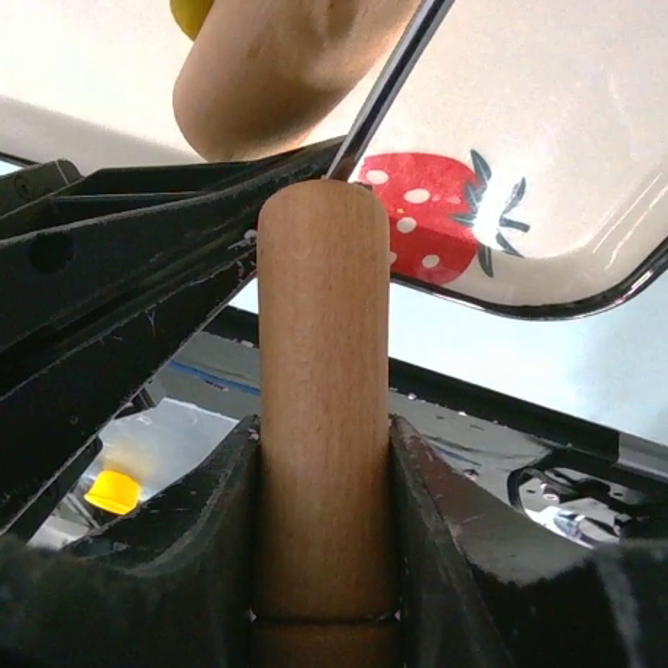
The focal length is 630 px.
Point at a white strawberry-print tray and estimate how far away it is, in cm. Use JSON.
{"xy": [586, 109], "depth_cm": 18.5}
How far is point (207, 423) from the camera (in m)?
0.501
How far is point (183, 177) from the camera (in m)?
0.174
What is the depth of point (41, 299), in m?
0.124
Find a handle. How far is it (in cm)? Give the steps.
Position in the image: (325, 557)
Opposite edges: (262, 434), (387, 434)
Size in pixels = 387 - 262 = 125 px
Real size ≈ 2.3 cm
Distance = focal length × real size / size in pixels = 630 × 2.3 / 125 = 11.6 cm
